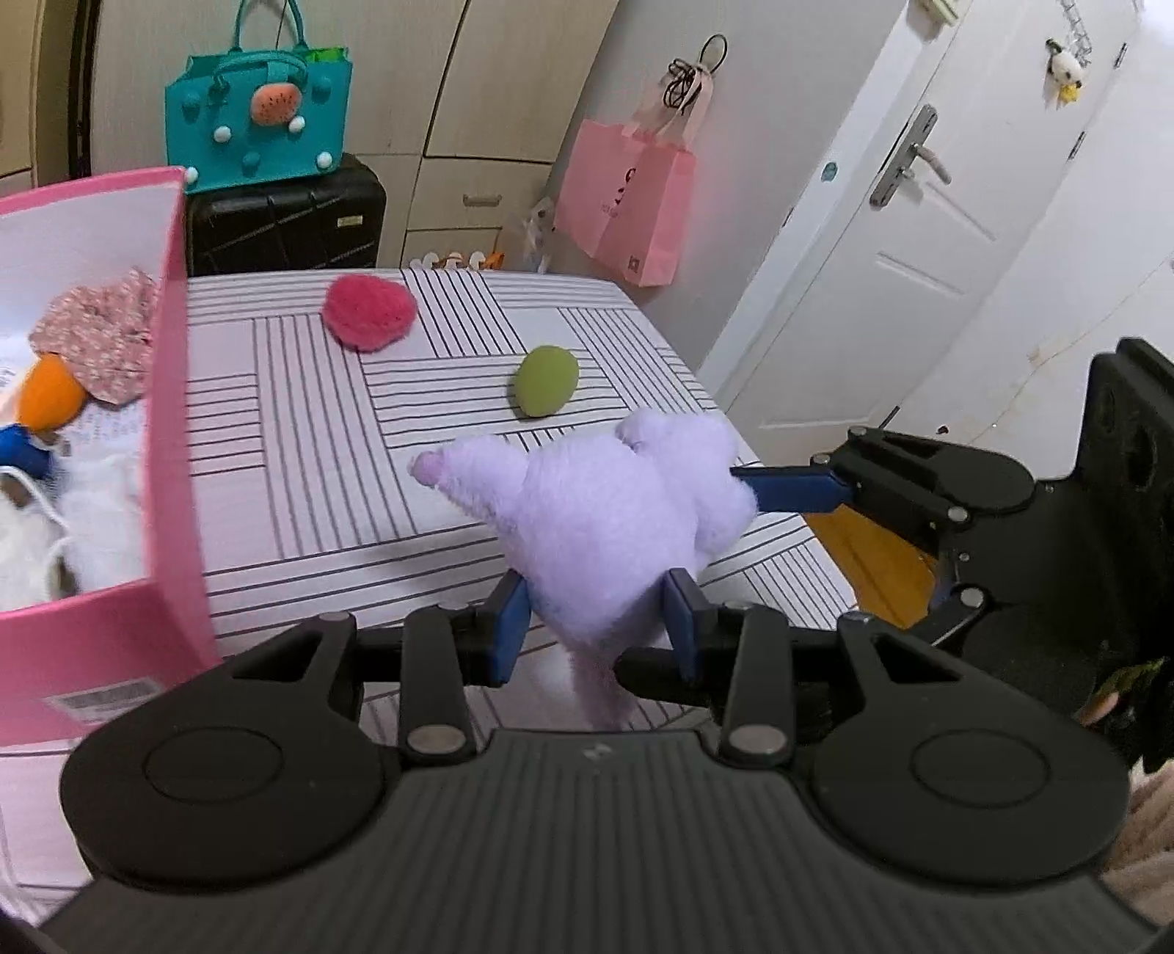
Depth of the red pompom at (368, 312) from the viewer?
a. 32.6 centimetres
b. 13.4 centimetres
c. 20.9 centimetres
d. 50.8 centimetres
a

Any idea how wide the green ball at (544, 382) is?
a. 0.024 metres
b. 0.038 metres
b

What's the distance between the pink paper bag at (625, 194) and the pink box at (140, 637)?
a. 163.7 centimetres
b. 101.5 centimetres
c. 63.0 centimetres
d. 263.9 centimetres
b

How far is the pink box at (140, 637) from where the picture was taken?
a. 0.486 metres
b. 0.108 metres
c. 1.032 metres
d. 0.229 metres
b

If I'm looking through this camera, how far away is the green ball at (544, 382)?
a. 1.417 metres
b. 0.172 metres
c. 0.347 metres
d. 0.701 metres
c

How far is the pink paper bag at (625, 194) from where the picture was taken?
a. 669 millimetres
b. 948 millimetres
b

